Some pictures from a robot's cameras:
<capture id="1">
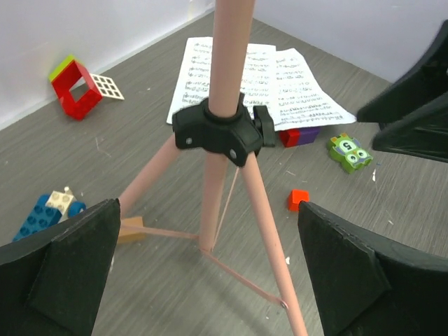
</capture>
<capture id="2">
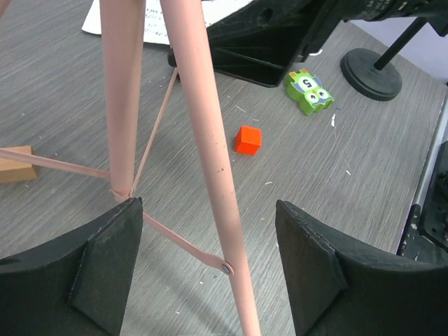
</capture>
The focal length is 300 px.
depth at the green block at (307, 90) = 0.449m
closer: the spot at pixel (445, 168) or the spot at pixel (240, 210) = the spot at pixel (240, 210)
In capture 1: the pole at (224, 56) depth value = 0.167m
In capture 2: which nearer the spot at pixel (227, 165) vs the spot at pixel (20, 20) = the spot at pixel (227, 165)
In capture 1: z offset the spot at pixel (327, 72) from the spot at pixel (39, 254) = 0.621m
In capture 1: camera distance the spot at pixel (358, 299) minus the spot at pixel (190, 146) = -0.120m
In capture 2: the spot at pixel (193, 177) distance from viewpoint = 0.345m
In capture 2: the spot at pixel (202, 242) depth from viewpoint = 0.310m
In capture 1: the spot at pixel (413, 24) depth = 0.626m
